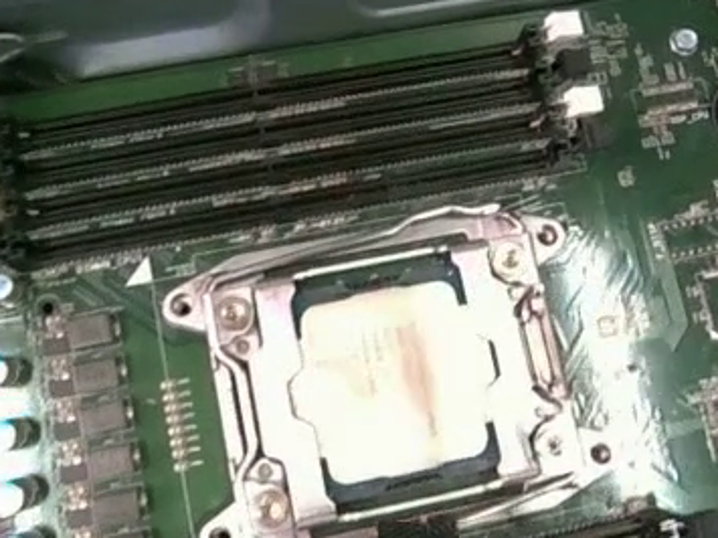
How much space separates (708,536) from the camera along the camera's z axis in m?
0.181

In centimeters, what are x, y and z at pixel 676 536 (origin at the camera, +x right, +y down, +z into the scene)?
(7.5, 6.3, 19.0)

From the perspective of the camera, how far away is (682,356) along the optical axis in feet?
0.673

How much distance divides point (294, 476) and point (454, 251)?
0.217 ft

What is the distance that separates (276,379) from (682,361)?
0.103m

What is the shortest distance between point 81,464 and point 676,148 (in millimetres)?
172

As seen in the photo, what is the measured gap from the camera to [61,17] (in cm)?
18.4

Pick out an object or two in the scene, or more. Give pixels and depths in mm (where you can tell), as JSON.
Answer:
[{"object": "thin wire lever", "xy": [387, 233]}, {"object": "cpu cover", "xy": [539, 336], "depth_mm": 198}]

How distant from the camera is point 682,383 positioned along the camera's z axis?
0.204 meters

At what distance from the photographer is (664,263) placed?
0.209 m

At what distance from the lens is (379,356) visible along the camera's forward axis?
0.192 meters

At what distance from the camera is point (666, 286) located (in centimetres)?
20.8

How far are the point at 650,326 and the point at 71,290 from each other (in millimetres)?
146

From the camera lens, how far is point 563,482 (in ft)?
0.637

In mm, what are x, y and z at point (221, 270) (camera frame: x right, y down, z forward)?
(-34, 0, 200)
